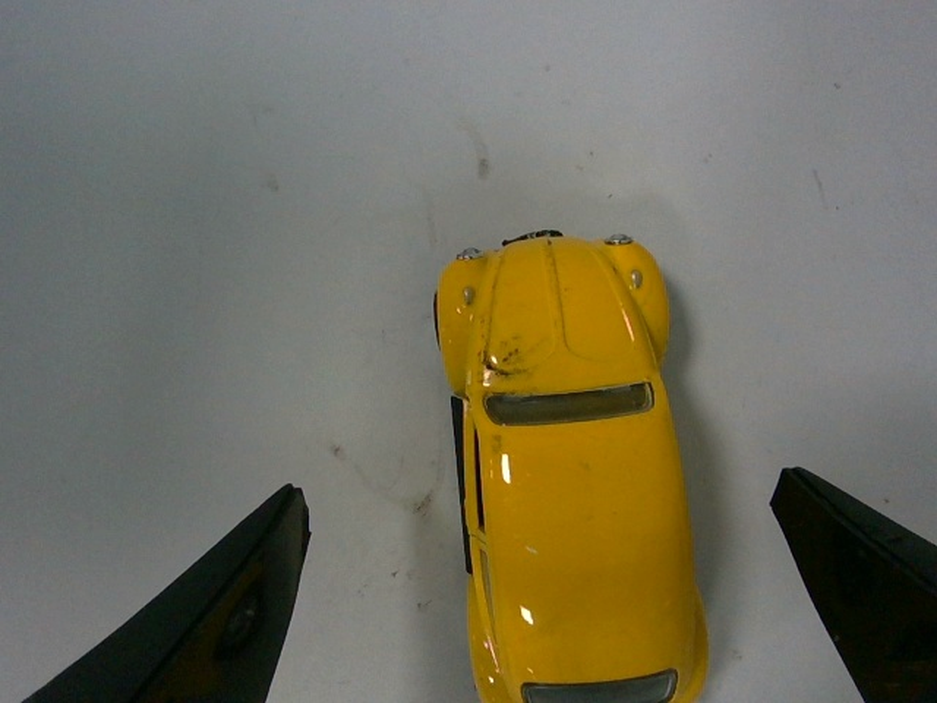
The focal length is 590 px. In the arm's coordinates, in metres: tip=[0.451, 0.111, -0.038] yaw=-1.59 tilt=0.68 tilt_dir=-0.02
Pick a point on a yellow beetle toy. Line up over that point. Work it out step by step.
Yellow beetle toy: at (579, 498)
Going straight down, the gripper lands at: (513, 488)
Offset right in the image ≈ 0.011 m
Offset up in the image ≈ -0.001 m
Image right, in the arm's axes = (cos(yaw), sin(yaw)) = (cos(-1.59), sin(-1.59)) = (-0.019, -1.000)
Image up, in the arm's axes = (-sin(yaw), cos(yaw)) = (1.000, -0.019)
Move = offset right × image right + offset up × image up = 0.011 × (-0.019, -1.000) + (-0.001) × (1.000, -0.019) = (-0.001, -0.011) m
Goal = tip + move = (0.451, 0.111) + (-0.001, -0.011) = (0.450, 0.100) m
Distance to move = √((-0.001)² + (-0.011)²) = 0.011 m
Lined up already (within 0.02 m)? 0.011 < 0.02, so yes
